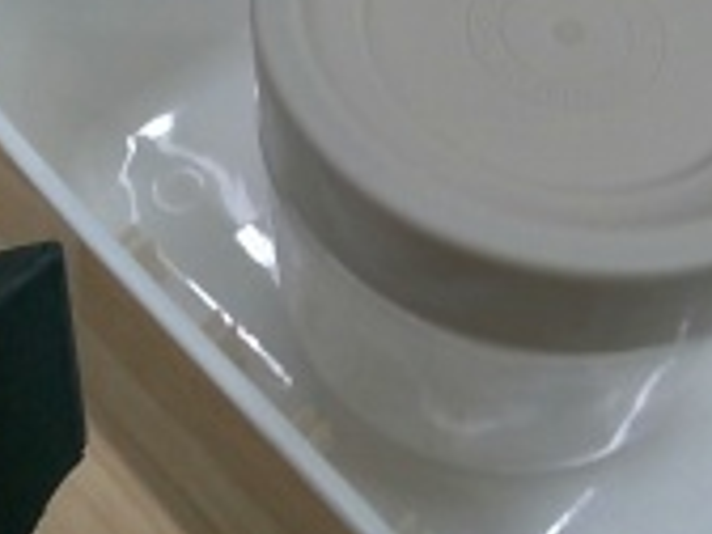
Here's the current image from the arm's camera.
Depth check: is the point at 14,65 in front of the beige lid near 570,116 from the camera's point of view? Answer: no
